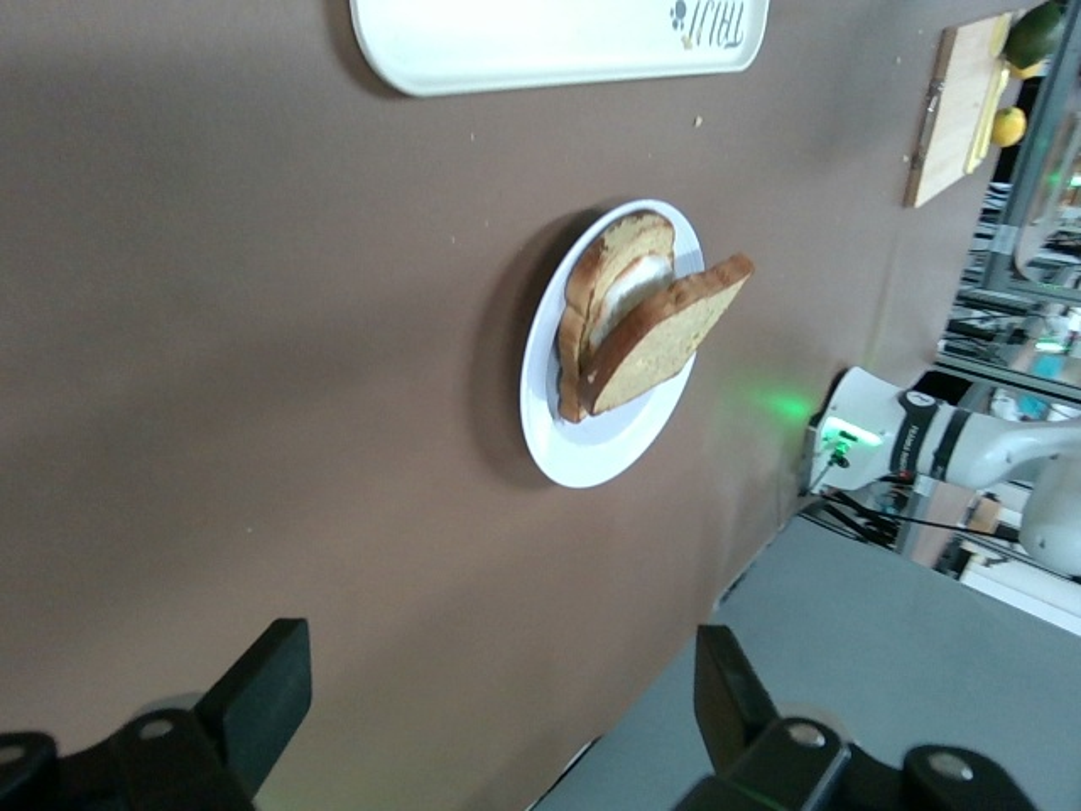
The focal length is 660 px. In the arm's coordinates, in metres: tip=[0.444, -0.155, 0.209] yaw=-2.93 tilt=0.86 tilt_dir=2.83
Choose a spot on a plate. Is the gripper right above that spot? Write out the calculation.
Plate: pixel (583, 455)
Where the gripper would land: (187, 406)
Gap right in the picture ≈ 0.258 m
Gap up in the picture ≈ -0.135 m
Picture right, in the arm's axes = (cos(yaw), sin(yaw)) = (cos(-2.93), sin(-2.93)) = (-0.978, -0.210)
Picture up, in the arm's axes = (-sin(yaw), cos(yaw)) = (0.210, -0.978)
Move = gap right · picture right + gap up · picture up = 0.258 · (-0.978, -0.210) + (-0.135) · (0.210, -0.978) = (-0.281, 0.078) m
Target = tip + move = (0.444, -0.155) + (-0.281, 0.078) = (0.163, -0.077) m
Length of the move = √((-0.281)² + 0.078²) = 0.292 m
Lined up (within 0.02 m)? 0.292 ≥ 0.02, so no
